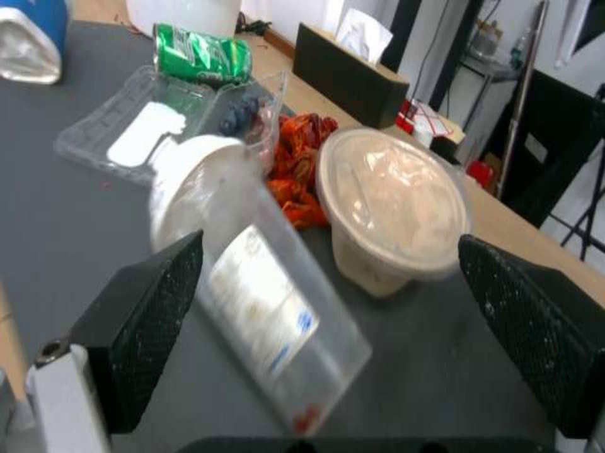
What depth does the camera see the spot at column 209, row 41 at?
[A] 93.4cm
[B] 23.4cm
[C] 46.7cm
Answer:
C
Which of the spot at column 507, row 150 or the spot at column 220, row 209 is the shorter distance from the camera?
[A] the spot at column 220, row 209
[B] the spot at column 507, row 150
Answer:
A
depth of the spot at column 303, row 123
[A] 39.8cm
[B] 17.0cm
[C] 26.0cm
Answer:
A
Which one is closer to the lens, the spot at column 520, row 61 or the spot at column 261, row 277, in this image?
[A] the spot at column 520, row 61
[B] the spot at column 261, row 277
Answer:
B
The spot at column 583, row 271 closer than 110cm to the lens?
[A] No
[B] Yes
Answer:
B
How far does the spot at column 507, row 150 sit from the spot at column 220, row 209?
[A] 103.0cm
[B] 258.6cm
[C] 163.2cm
[D] 65.0cm
Answer:
B
how far away is the spot at column 520, row 61 from the spot at column 209, row 41
[A] 119.0cm
[B] 30.5cm
[C] 235.3cm
[D] 60.2cm
Answer:
C
